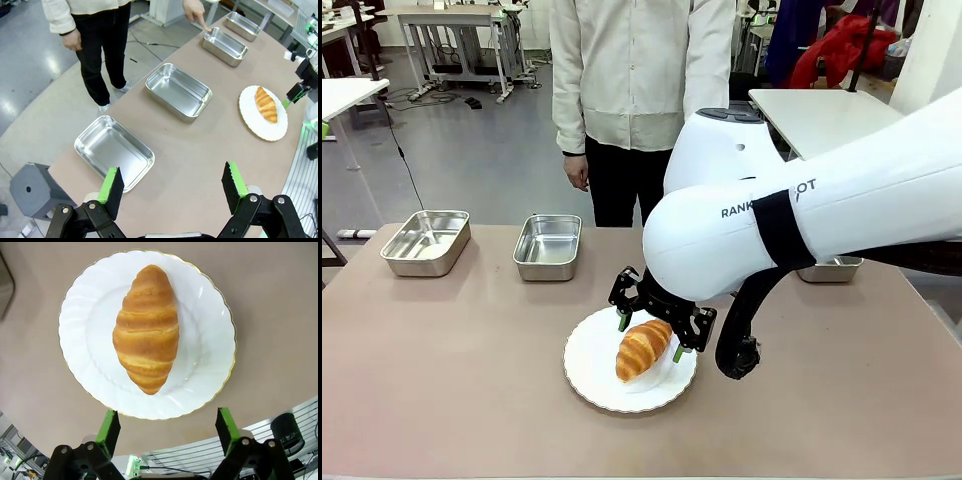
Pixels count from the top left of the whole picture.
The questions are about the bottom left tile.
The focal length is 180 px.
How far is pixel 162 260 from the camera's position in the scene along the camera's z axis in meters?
0.153

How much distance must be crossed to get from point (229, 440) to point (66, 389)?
28.1 centimetres

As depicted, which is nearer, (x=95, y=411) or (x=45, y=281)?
(x=45, y=281)

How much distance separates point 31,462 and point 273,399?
2047 mm

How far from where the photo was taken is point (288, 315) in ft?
0.531

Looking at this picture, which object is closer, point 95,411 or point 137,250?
point 137,250

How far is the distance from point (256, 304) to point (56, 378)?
0.319 m

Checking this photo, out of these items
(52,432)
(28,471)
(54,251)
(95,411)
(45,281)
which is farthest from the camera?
(28,471)

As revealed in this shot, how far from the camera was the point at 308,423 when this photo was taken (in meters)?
0.394

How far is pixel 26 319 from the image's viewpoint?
0.758 feet

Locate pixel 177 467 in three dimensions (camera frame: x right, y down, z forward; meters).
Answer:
(0.070, 0.392, 0.604)

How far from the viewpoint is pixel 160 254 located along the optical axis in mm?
149

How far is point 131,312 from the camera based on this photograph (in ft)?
0.519

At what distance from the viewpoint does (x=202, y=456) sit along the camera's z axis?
0.543 m

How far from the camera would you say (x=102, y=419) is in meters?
0.308

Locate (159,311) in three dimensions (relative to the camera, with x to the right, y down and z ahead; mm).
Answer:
(0, -48, 155)

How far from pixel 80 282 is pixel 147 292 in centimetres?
8.9

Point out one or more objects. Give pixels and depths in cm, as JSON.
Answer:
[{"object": "bread", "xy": [146, 329], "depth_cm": 15.7}]
